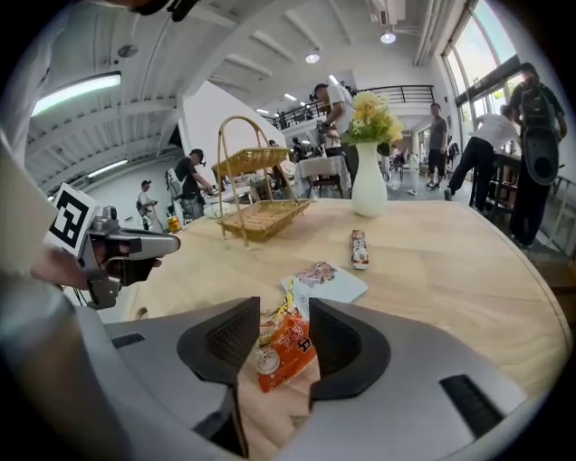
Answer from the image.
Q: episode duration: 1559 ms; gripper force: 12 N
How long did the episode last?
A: The episode lasted 1559 ms.
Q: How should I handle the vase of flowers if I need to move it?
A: Hold it firmly around the body and keep it upright so it doesn't tip over.
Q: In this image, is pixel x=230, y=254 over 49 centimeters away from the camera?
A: no
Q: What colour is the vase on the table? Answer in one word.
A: White
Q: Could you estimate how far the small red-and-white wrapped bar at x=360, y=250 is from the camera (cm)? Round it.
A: 22 centimeters
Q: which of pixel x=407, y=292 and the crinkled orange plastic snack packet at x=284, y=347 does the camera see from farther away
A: pixel x=407, y=292
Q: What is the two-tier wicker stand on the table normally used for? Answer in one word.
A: Storage
